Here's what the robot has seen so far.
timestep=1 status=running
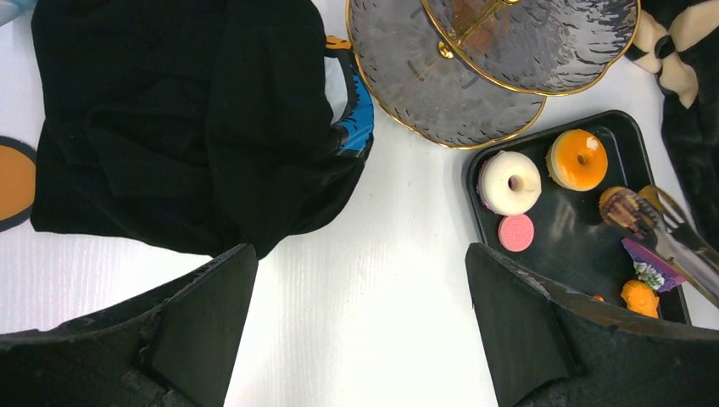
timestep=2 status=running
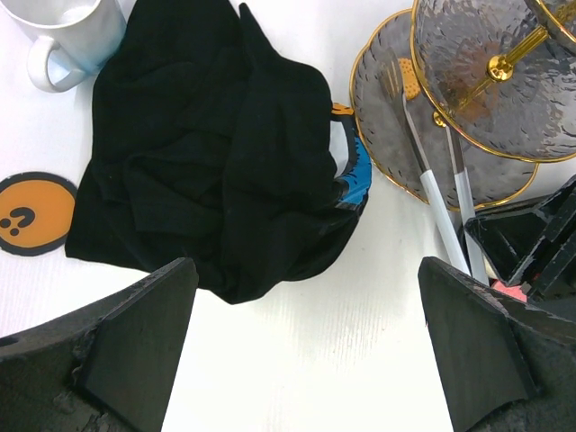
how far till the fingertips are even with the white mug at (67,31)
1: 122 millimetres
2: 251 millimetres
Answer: 2: 251 millimetres
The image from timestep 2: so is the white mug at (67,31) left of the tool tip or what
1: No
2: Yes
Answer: 2: Yes
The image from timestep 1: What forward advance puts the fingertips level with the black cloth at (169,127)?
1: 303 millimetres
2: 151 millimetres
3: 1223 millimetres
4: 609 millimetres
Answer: 2: 151 millimetres
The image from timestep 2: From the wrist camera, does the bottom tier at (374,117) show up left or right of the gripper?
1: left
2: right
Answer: 2: right
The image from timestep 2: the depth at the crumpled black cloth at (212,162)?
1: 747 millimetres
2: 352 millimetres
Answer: 2: 352 millimetres
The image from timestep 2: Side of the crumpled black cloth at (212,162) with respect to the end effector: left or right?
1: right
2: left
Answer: 2: left
